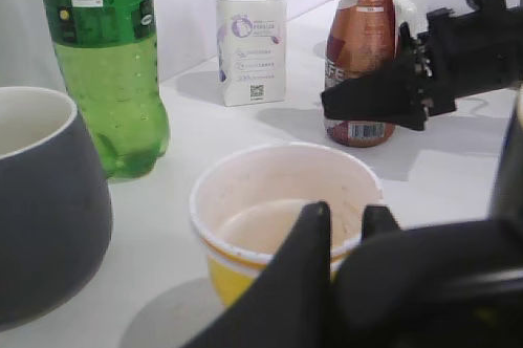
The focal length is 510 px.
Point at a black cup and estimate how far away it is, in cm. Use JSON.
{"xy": [55, 212], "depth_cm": 22.9}
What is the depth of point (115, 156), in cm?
33.4
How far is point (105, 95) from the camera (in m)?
0.316
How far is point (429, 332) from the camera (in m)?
0.070
